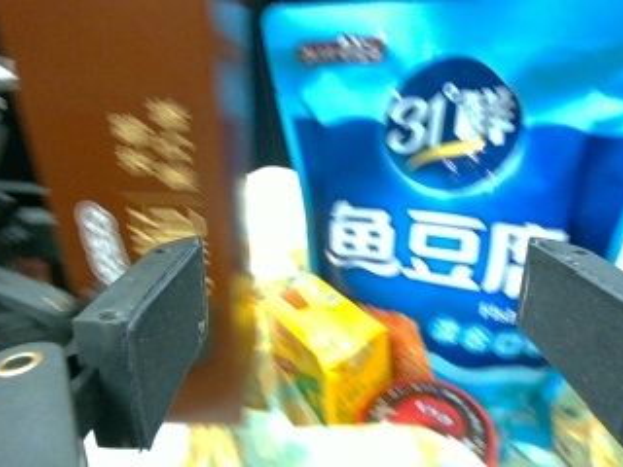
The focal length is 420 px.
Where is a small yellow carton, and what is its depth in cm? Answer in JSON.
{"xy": [329, 339], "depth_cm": 21.4}
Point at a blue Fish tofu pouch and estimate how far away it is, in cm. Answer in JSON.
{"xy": [489, 117], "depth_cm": 19.3}
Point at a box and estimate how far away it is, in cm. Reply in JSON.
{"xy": [131, 98], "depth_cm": 11.1}
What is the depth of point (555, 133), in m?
0.179
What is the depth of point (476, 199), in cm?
20.3
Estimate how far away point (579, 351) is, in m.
0.080
